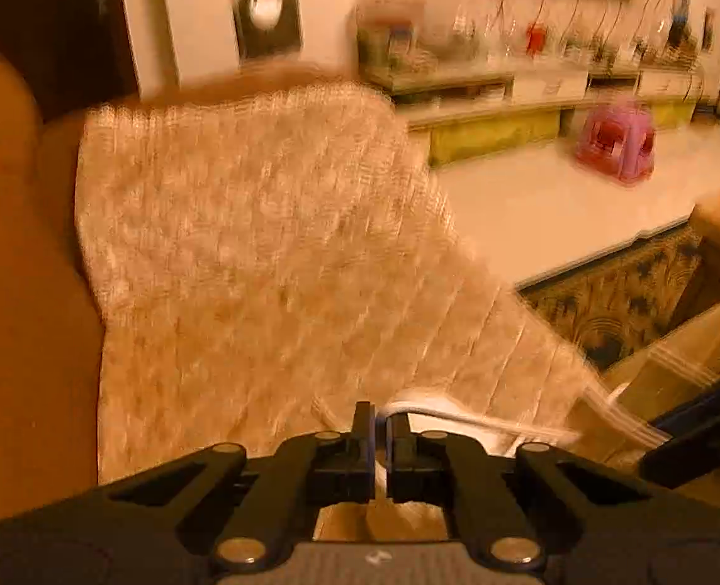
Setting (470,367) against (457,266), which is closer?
(470,367)

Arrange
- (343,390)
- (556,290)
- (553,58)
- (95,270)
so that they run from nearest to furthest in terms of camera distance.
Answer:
(343,390) → (95,270) → (556,290) → (553,58)

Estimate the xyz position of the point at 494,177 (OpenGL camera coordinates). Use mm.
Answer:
(510, 441, -1700)

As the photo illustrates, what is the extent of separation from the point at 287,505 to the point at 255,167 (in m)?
0.63

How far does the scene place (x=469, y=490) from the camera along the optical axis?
2.88 inches

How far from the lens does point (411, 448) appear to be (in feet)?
0.33

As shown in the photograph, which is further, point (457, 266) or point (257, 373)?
point (457, 266)

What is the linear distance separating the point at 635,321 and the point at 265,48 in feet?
4.89

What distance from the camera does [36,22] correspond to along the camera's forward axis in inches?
48.99

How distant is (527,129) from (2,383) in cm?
203.4

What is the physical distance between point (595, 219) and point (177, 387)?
4.636 ft

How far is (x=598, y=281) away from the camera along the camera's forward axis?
3.755 feet

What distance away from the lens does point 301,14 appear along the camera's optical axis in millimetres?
1499

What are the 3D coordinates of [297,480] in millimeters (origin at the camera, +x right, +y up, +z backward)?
(-12, -34, -80)

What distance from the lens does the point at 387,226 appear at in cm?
66.1

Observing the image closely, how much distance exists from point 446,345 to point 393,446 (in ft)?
1.22

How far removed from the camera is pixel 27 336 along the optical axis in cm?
40.3

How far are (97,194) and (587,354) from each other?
0.98 meters

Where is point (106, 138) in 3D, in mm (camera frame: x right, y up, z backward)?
(-382, 232, -600)

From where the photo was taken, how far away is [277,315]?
1.741 ft

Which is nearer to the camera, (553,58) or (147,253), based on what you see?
(147,253)

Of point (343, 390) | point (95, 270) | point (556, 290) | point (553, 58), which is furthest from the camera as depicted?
point (553, 58)

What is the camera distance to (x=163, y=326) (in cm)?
53.5
